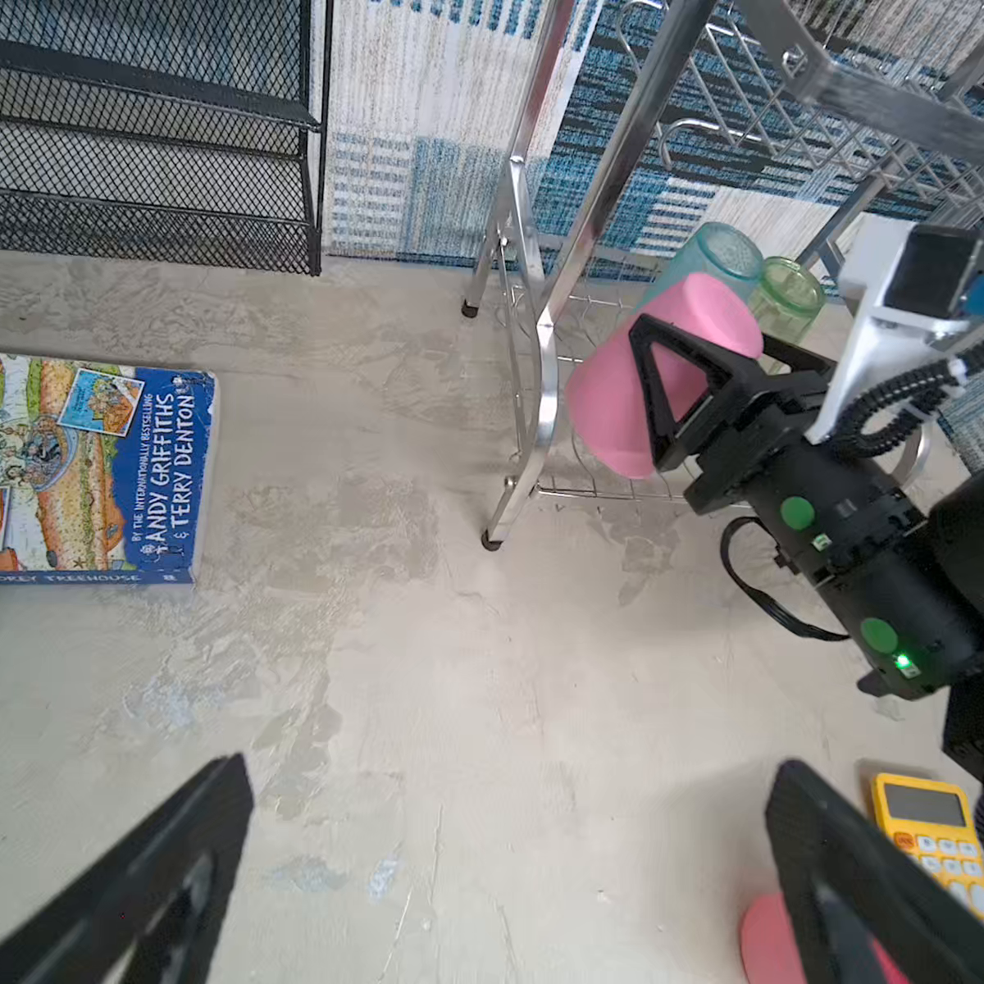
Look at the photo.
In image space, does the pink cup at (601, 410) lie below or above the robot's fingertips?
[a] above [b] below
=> [a]
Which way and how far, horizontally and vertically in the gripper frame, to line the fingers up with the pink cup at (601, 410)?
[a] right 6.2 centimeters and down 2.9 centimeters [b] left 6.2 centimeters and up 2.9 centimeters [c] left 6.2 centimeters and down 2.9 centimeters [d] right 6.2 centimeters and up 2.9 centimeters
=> [a]
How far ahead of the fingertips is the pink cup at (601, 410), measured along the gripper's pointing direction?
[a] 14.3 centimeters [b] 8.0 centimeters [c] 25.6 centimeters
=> [c]
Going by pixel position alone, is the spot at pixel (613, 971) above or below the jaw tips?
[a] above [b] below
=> [b]
